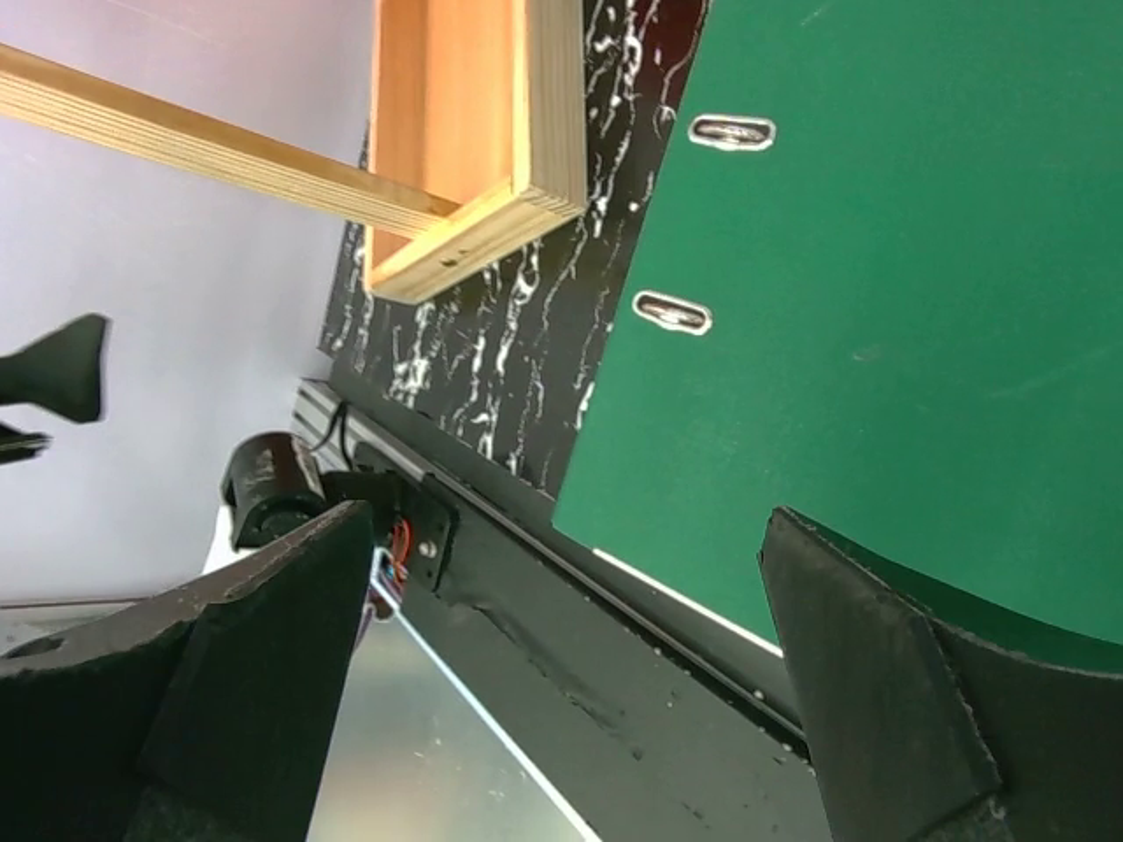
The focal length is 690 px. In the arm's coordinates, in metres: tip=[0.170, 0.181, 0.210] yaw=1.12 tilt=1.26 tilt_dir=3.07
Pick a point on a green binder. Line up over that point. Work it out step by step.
Green binder: at (895, 360)
Where the gripper would land: (893, 537)
Gap right in the image: about 0.012 m
Gap up in the image: about 0.063 m
Image right, in the arm's axes = (cos(yaw), sin(yaw)) = (cos(1.12), sin(1.12)) = (0.436, 0.900)
Image up, in the arm's axes = (-sin(yaw), cos(yaw)) = (-0.900, 0.436)
Move = gap right * image right + gap up * image up = 0.012 * (0.436, 0.900) + 0.063 * (-0.900, 0.436) = (-0.051, 0.038) m
Goal = tip + move = (0.170, 0.181) + (-0.051, 0.038) = (0.119, 0.219) m
Length of the move = sqrt((-0.051)^2 + 0.038^2) = 0.064 m
Already lined up (within 0.02 m)? 0.064 >= 0.02, so no
